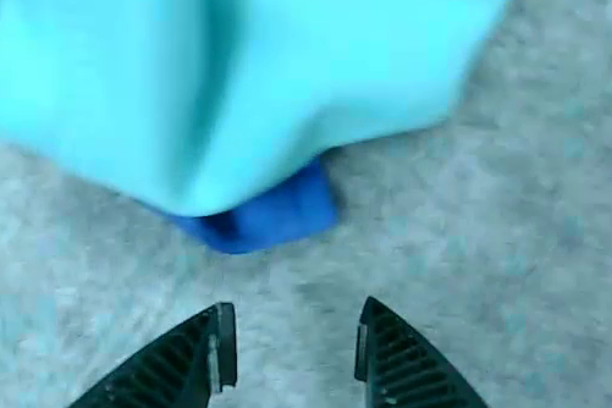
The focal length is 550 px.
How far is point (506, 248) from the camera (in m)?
0.170
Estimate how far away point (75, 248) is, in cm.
16.0
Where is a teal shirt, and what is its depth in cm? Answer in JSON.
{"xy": [236, 53], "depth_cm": 10.7}
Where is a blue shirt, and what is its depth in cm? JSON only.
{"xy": [265, 215], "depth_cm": 15.0}
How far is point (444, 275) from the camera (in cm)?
17.0
